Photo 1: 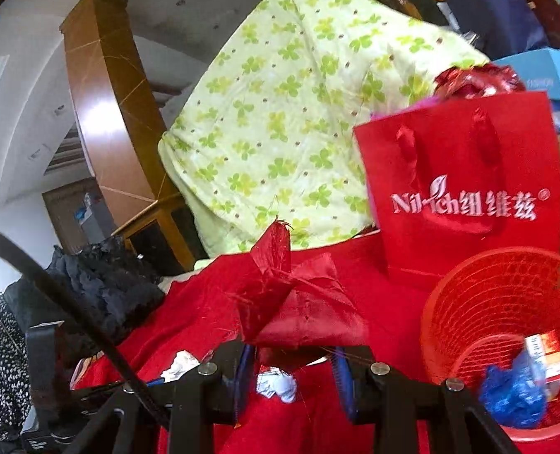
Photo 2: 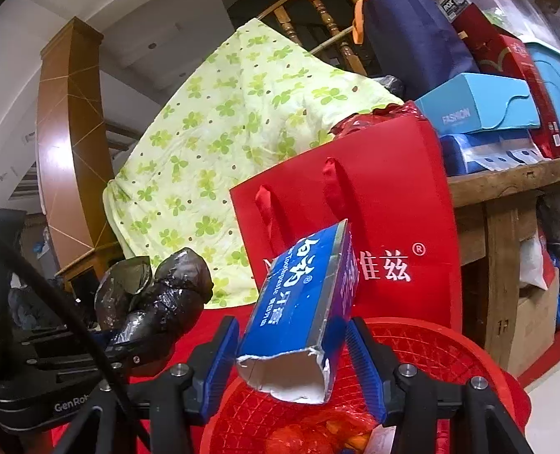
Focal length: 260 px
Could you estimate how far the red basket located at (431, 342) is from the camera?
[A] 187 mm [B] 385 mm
A
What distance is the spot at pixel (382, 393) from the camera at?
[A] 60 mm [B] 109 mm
A
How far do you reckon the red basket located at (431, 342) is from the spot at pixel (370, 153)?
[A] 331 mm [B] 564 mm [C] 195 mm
C
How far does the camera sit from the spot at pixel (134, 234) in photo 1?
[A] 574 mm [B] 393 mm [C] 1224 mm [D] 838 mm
C
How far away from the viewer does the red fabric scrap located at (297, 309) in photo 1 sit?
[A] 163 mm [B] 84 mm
B
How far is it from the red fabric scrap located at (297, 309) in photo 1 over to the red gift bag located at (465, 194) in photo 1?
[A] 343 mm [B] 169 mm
A
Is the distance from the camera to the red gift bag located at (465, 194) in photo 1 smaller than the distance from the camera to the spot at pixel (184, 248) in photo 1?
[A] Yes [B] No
A
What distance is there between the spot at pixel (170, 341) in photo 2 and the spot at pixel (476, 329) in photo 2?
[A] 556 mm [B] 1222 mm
A
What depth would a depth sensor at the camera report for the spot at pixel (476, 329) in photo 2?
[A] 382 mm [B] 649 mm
A
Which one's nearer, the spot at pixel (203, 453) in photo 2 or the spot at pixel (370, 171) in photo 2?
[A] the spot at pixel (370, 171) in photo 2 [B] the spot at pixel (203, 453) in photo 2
B
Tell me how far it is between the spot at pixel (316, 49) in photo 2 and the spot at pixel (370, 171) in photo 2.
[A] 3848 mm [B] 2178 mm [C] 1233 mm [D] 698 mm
C
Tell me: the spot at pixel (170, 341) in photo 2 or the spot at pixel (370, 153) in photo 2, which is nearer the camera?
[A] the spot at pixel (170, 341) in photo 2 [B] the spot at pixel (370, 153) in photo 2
A
